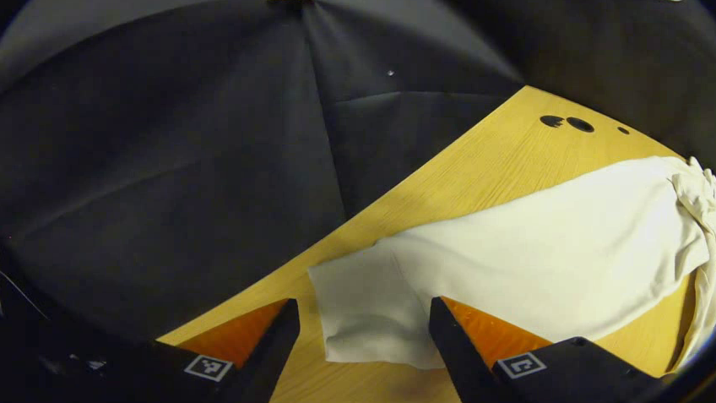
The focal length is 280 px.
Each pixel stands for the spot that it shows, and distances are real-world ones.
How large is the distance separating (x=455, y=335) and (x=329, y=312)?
3.13 inches

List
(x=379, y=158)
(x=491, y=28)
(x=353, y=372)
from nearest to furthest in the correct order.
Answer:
1. (x=353, y=372)
2. (x=491, y=28)
3. (x=379, y=158)

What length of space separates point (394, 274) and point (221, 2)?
507 mm

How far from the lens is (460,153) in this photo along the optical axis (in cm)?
27.7

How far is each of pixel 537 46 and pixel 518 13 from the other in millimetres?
84

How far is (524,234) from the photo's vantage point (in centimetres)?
17.6

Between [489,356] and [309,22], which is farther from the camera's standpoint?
[309,22]

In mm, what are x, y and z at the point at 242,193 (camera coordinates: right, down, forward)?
(-243, -17, 533)

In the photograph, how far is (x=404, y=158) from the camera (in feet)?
1.98

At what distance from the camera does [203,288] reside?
57.7cm

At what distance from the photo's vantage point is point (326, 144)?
0.58 meters

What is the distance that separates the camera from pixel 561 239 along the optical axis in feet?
0.54

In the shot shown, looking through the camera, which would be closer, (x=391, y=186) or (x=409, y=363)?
(x=409, y=363)

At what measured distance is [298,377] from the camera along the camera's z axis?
123 millimetres

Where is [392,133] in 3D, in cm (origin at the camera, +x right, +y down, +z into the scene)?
(7.5, -16.7, 56.8)

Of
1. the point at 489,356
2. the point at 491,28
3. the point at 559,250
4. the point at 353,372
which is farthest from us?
the point at 491,28

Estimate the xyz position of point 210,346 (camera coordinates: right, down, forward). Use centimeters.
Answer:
(-6.1, 6.9, 8.5)

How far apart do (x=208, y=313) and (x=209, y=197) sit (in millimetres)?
411

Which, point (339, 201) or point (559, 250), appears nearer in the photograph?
point (559, 250)

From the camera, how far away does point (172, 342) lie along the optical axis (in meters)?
0.13

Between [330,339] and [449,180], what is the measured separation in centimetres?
18.6

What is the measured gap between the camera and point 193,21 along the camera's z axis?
28.2 cm

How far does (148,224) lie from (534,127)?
2.376 ft
